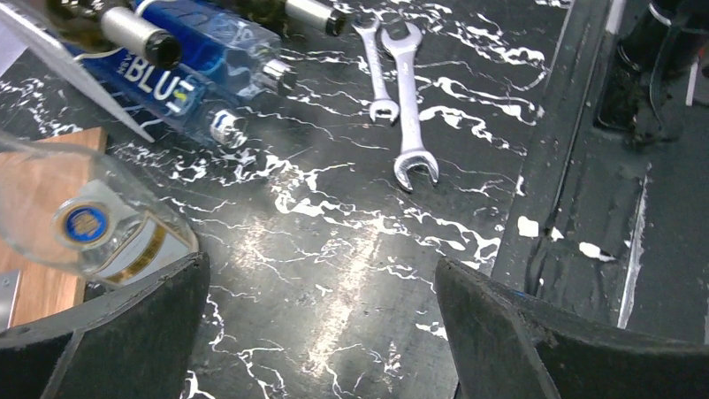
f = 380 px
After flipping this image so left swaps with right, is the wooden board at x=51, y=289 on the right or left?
Right
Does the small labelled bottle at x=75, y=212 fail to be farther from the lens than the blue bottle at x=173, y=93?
Yes
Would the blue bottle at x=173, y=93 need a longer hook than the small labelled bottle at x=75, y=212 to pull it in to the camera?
Yes
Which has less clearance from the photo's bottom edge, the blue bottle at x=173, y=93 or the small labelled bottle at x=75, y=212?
The small labelled bottle
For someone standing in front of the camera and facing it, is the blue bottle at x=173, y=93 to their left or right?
Right
